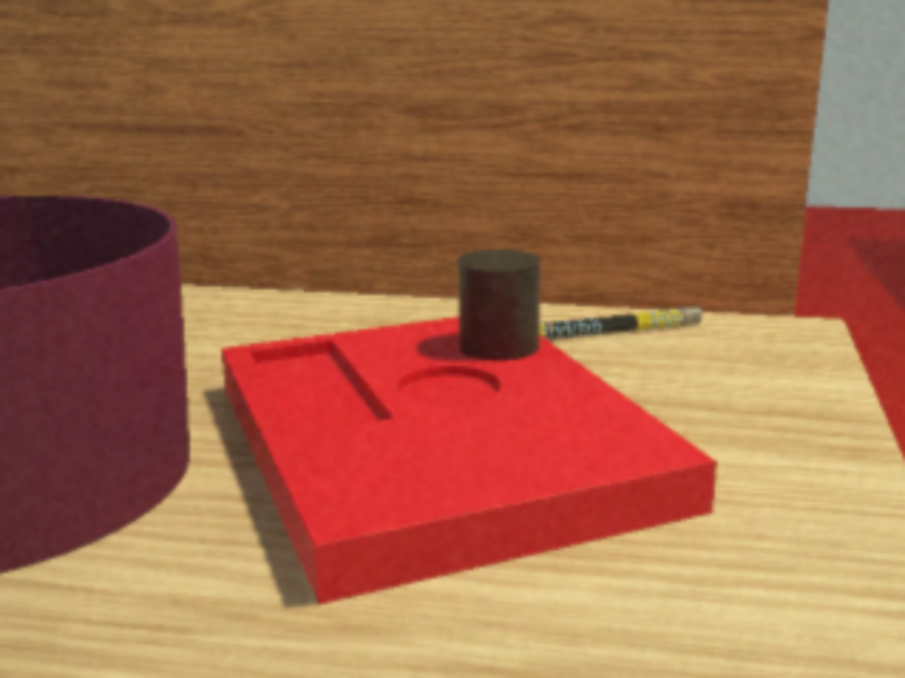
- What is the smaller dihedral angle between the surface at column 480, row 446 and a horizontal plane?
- roughly 0°
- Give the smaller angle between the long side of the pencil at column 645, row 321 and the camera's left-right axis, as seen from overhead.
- roughly 14°
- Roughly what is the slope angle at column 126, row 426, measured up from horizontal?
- roughly 86°
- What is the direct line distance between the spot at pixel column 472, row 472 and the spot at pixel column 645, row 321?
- roughly 22 cm
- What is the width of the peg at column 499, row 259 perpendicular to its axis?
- roughly 4 cm
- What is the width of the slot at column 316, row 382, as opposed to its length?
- roughly 4 cm
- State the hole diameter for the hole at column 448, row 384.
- roughly 4 cm
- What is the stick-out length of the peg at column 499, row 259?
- roughly 4 cm
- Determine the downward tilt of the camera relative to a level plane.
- roughly 19°
